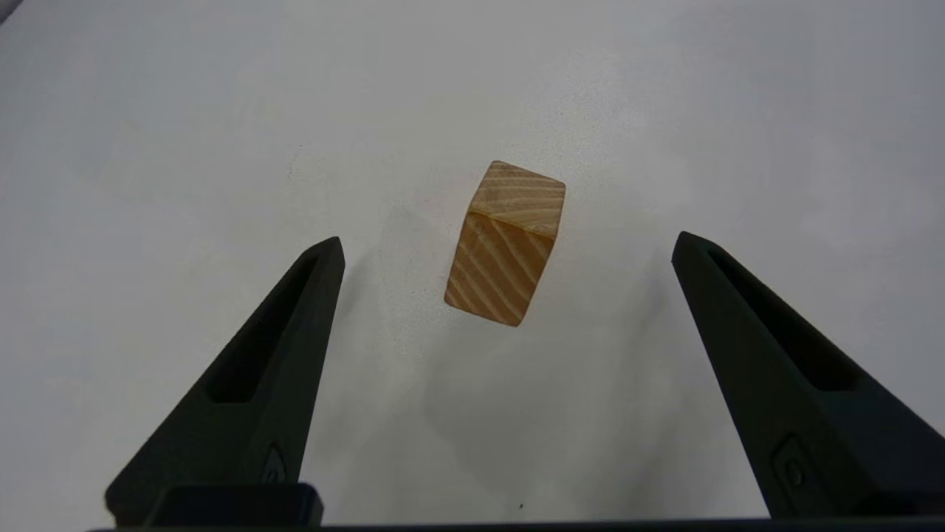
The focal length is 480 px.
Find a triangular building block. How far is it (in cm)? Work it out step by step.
Position in the image: (505, 243)
Edges: (462, 229), (548, 258)
Apparent size = √((548 − 462)² + (258 − 229)²) = 91 px
True size ≈ 2.5 cm
Distance from the camera = focal length × true size / apparent size = 480 × 2.5 / 91 = 13.2 cm
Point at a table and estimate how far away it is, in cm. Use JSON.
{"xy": [147, 148], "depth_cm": 15.6}
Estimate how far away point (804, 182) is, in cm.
15.5
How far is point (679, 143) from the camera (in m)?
0.16
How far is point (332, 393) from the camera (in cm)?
14.6
